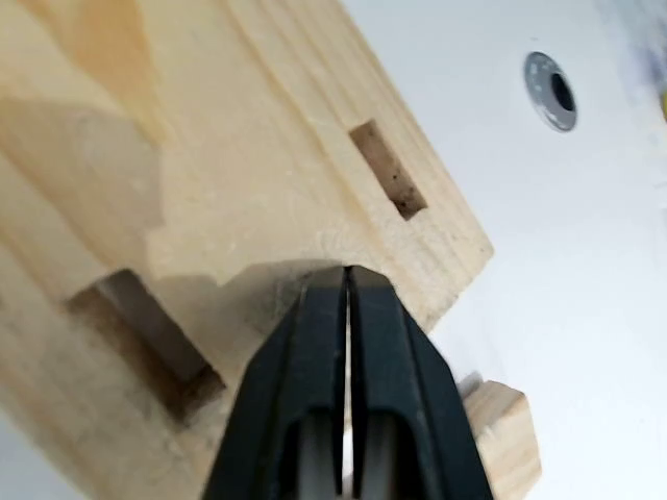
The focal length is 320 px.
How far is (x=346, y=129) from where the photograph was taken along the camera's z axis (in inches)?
4.37

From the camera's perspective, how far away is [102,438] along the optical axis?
0.07 meters

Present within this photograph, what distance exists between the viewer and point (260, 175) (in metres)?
0.10

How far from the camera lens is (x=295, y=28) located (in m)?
0.11

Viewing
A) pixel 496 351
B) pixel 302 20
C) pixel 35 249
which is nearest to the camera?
pixel 35 249

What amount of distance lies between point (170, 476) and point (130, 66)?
103 mm

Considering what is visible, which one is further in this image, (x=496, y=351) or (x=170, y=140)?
(x=496, y=351)

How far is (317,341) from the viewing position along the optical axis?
0.07 meters

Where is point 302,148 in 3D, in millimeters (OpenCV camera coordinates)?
(-11, -38, 103)

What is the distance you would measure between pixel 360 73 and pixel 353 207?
51mm

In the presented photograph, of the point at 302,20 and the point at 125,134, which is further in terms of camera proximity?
the point at 302,20

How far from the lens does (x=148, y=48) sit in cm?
8.5

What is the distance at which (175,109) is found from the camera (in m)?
0.09

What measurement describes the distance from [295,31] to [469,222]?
0.10 metres

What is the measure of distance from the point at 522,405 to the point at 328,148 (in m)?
0.13

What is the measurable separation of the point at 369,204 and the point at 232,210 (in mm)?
47

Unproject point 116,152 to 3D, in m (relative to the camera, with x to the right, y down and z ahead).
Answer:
(-0.055, -0.028, 0.079)

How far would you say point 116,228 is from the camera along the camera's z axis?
0.08m

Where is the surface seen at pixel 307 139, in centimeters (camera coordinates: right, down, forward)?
(-1.0, -4.2, 10.4)

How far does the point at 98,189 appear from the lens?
0.249 ft

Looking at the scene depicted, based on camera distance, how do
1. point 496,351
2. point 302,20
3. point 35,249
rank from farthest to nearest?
point 496,351
point 302,20
point 35,249
